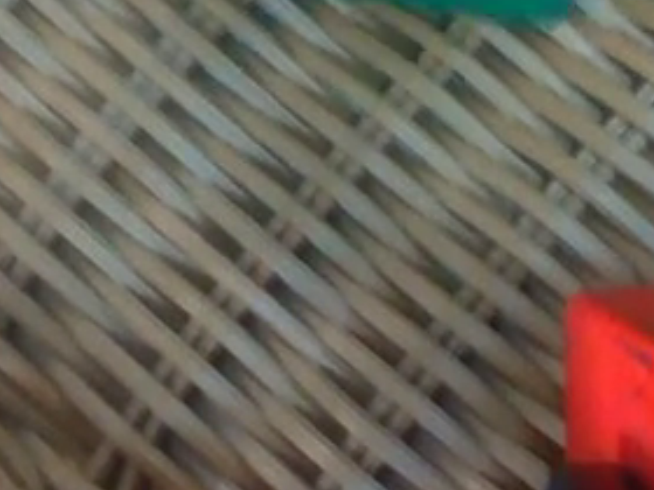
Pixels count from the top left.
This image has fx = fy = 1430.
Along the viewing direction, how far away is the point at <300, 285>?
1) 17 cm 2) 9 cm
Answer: 1) 17 cm
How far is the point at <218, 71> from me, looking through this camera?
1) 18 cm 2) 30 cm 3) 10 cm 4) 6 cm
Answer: 1) 18 cm
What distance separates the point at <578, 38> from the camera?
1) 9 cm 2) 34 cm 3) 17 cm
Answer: 3) 17 cm
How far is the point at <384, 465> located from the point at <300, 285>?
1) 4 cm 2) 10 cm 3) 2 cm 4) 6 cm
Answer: 3) 2 cm
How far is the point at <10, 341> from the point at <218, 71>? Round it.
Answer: 4 cm
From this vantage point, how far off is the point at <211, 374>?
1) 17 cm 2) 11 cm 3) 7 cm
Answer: 1) 17 cm
